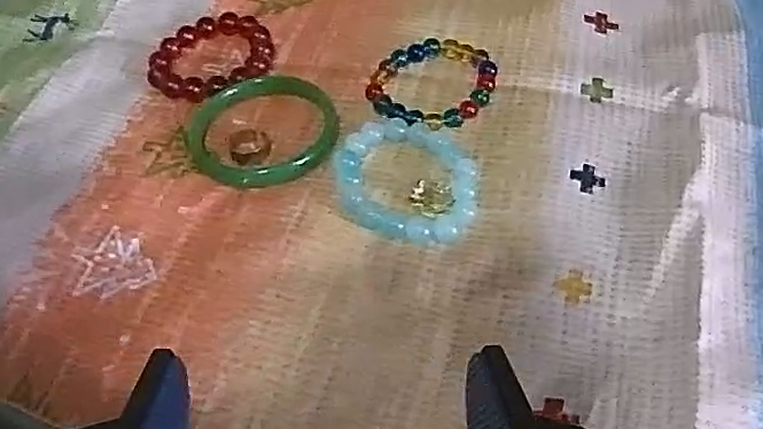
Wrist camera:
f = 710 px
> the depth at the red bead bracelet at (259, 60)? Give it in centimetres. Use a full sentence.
The distance from the camera to the red bead bracelet at (259, 60) is 37.9 centimeters.
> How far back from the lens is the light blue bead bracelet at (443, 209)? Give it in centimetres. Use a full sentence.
In camera coordinates, the light blue bead bracelet at (443, 209) has a depth of 30.0 centimeters.
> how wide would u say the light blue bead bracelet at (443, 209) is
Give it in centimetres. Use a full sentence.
The real-world width of the light blue bead bracelet at (443, 209) is close to 6.2 centimeters.
